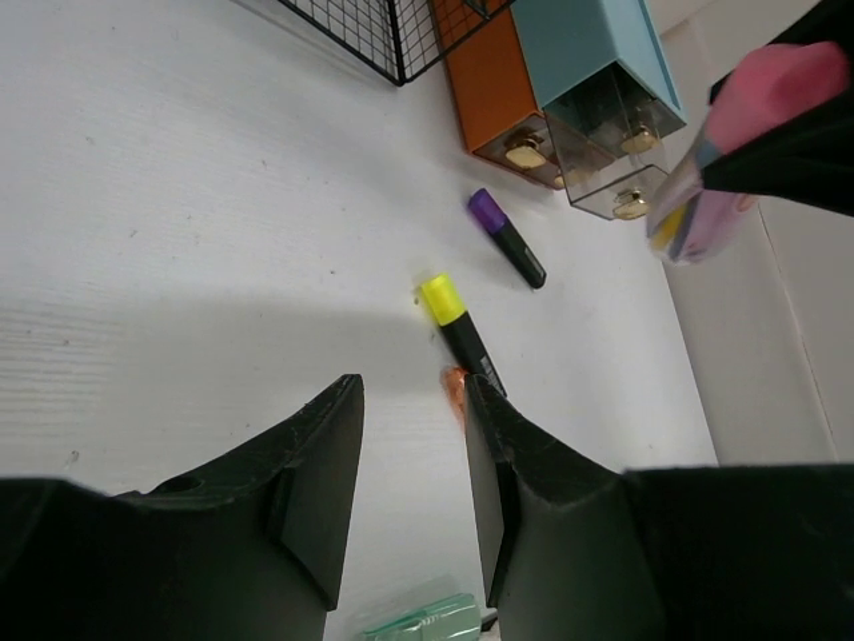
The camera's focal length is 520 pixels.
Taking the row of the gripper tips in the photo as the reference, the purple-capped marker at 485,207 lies above it.
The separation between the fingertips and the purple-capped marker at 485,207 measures 318 mm.
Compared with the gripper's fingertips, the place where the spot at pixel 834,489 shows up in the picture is lower.
